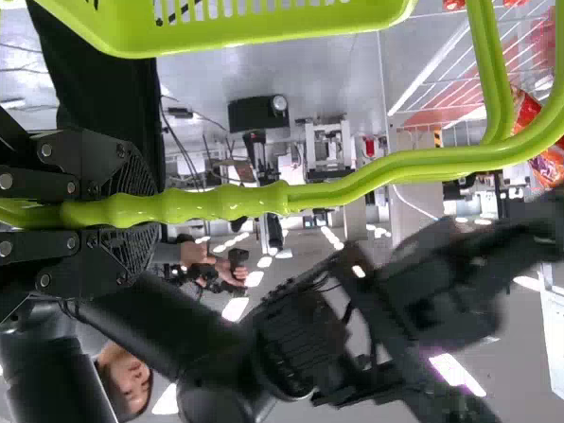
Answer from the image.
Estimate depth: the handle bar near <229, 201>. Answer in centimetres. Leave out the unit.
14.5
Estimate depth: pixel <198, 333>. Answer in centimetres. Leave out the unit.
33.1
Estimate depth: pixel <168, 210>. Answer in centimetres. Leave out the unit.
14.2
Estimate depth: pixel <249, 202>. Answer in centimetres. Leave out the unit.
14.6
